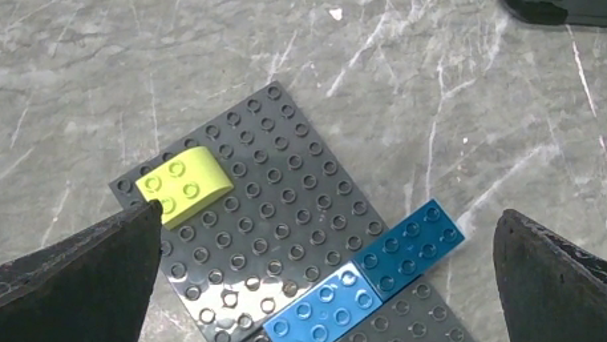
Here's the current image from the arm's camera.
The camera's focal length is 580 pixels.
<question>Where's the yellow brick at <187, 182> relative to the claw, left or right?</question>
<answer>left</answer>
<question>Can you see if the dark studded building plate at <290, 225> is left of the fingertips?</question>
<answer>yep</answer>
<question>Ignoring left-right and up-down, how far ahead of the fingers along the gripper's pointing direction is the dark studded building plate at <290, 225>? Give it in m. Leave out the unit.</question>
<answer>0.11</answer>
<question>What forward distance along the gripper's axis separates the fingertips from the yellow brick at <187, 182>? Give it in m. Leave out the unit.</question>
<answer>0.12</answer>
